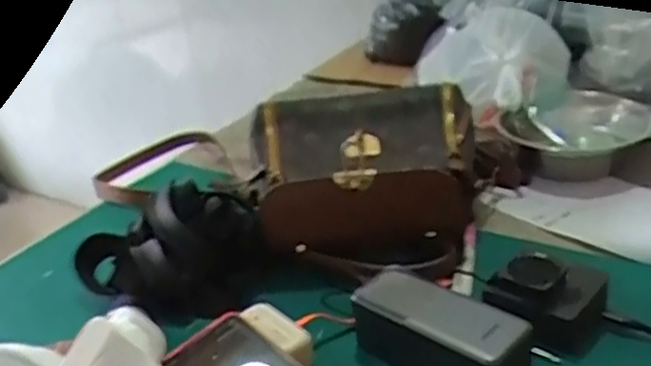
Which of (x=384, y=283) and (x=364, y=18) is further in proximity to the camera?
(x=364, y=18)

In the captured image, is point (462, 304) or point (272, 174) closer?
point (462, 304)

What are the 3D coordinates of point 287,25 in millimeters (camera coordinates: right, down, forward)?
(-74, -309, 1357)

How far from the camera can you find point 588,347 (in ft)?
1.697

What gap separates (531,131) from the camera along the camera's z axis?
2.586 ft

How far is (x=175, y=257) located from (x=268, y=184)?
12.0cm

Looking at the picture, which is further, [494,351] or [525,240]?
[525,240]

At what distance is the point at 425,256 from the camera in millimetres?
625

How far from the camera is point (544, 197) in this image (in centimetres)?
72.1

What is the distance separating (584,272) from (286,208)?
252mm

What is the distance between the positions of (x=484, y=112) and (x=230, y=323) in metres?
0.450

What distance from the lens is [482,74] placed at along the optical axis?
0.820 meters

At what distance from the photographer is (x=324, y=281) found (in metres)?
0.602

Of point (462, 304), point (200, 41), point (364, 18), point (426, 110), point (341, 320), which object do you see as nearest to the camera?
point (462, 304)

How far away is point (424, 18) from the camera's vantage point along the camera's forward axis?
38.49 inches

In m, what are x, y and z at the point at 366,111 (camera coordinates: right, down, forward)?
(0.043, -0.074, 0.711)

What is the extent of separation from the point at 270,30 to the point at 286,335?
101.2cm

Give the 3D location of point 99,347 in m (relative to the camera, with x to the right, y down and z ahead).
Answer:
(-0.151, 0.110, 0.461)

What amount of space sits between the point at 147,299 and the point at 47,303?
12.1cm

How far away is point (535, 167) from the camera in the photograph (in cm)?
73.9

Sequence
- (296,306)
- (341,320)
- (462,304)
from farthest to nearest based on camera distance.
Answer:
(296,306), (341,320), (462,304)

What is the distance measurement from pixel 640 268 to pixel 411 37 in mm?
525

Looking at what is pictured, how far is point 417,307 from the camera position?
50.1 centimetres
